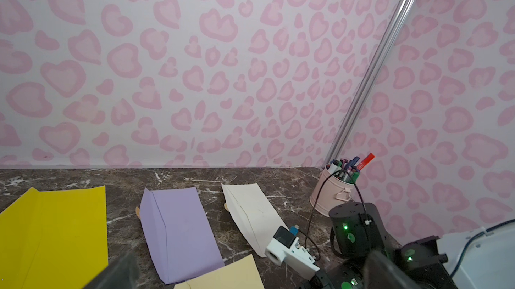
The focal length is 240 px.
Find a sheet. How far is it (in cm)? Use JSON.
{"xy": [255, 216], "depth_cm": 58.6}
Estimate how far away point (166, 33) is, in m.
0.53
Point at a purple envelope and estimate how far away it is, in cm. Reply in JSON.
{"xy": [180, 237], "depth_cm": 46.6}
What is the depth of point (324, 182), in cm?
66.5
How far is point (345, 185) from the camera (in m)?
0.64
